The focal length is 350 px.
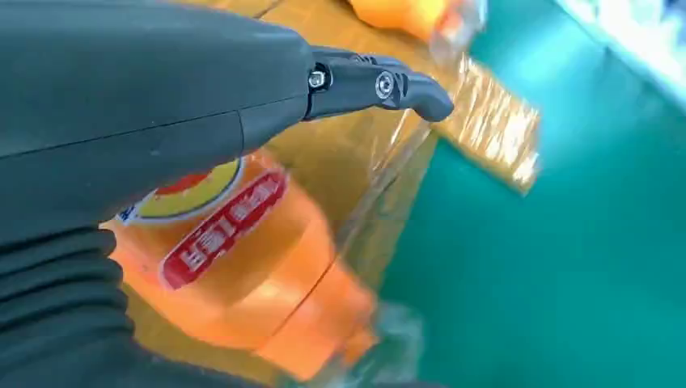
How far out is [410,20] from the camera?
1.005 ft

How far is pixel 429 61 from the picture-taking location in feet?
1.12

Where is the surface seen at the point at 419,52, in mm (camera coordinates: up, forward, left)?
(143, 344, -70)

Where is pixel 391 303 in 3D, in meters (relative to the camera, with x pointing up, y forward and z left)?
(-0.068, 0.220, -0.027)

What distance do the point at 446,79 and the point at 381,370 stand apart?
270mm

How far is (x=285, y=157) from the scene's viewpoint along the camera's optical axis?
0.761 feet

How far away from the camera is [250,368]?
0.566ft

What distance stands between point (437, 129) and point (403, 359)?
19.2cm

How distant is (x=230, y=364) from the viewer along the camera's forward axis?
16.9 centimetres

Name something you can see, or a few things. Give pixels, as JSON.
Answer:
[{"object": "sheet", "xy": [485, 121]}]

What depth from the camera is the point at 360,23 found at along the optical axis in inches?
12.89

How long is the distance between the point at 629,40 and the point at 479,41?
1.324 feet

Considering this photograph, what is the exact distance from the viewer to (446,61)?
34.6 cm

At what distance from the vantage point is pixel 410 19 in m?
0.31
